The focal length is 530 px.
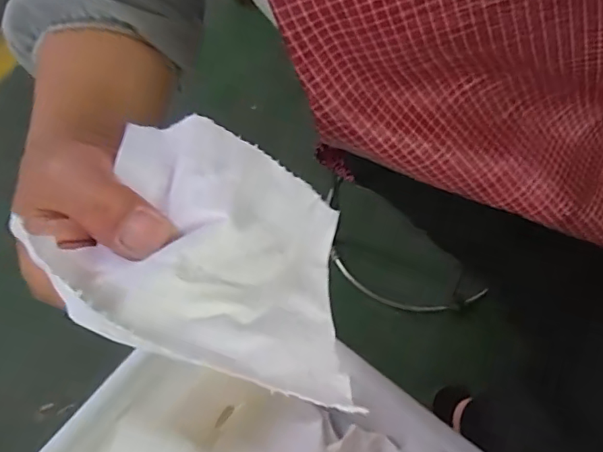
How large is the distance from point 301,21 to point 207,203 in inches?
4.03

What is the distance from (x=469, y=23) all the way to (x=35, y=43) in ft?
0.831

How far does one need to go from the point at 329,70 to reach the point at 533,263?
0.343 meters

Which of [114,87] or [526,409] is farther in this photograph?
[526,409]

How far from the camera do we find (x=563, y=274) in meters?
0.495

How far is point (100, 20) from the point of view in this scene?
32.3 centimetres

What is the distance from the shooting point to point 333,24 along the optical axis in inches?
9.93

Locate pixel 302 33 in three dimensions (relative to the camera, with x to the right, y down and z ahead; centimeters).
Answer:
(0.1, -9.3, 25.5)

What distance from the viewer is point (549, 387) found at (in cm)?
48.1

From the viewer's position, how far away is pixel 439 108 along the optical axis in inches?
12.24

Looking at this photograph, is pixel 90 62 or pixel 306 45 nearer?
pixel 306 45

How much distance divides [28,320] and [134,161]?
96.4 centimetres

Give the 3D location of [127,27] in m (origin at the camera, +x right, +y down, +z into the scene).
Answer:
(-0.106, -0.122, 0.330)

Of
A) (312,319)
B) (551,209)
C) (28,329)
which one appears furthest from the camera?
(28,329)

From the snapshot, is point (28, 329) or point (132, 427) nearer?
point (132, 427)

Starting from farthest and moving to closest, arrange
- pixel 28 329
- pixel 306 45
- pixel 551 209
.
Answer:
pixel 28 329
pixel 551 209
pixel 306 45

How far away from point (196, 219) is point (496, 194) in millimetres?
218

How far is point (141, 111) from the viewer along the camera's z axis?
1.053ft

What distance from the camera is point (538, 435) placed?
474mm

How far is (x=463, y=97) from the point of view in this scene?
12.31 inches

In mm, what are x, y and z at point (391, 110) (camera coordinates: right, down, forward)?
(52, -67, 301)

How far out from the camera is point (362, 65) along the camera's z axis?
27.9 cm
